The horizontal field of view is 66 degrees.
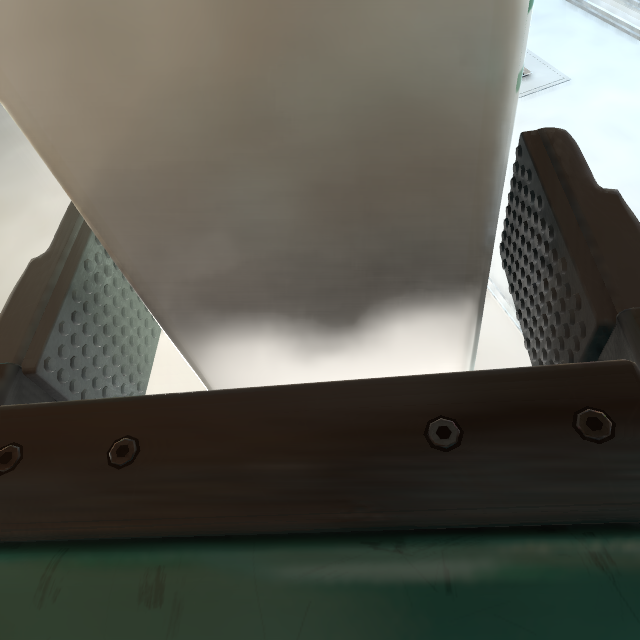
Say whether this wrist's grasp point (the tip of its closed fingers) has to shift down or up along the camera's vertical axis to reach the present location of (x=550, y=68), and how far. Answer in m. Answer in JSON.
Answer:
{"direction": "up", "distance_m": 1.585}

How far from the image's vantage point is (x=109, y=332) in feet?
0.371

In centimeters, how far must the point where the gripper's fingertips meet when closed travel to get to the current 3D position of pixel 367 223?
5.2

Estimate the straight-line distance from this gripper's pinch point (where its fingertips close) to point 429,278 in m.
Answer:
0.048

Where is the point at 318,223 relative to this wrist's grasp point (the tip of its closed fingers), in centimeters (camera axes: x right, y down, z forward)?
(0.0, 1.0, -5.0)

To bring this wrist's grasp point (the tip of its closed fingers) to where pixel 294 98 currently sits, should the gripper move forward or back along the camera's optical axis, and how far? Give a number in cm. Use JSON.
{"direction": "back", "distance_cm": 6.7}

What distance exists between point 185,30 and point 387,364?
7.8cm

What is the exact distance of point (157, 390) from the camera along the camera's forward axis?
1998 mm

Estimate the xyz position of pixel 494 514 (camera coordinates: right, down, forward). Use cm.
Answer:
(2.0, 2.2, 5.6)

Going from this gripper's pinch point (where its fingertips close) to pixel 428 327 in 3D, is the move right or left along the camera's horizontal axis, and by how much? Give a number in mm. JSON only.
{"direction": "right", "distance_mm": 23}

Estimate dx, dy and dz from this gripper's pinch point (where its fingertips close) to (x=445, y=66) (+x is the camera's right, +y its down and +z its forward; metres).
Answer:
(0.016, -0.005, -0.070)

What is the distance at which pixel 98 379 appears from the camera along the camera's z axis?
0.107 meters

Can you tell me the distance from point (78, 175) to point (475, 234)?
0.202 ft

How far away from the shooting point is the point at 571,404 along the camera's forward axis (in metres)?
0.062

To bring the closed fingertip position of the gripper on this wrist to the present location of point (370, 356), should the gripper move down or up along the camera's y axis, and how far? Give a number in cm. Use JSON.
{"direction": "down", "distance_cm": 3.4}

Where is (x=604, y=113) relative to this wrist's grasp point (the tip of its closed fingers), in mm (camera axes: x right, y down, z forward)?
(1627, -1155, 2709)

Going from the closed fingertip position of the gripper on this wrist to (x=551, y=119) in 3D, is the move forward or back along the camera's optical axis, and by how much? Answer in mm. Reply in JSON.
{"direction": "forward", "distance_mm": 2755}

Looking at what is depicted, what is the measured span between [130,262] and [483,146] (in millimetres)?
60

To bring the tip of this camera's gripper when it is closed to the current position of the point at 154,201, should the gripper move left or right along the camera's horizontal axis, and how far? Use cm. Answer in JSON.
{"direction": "left", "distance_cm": 2.4}

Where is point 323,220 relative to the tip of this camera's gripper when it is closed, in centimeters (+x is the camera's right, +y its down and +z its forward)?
(0.1, 1.0, -5.1)
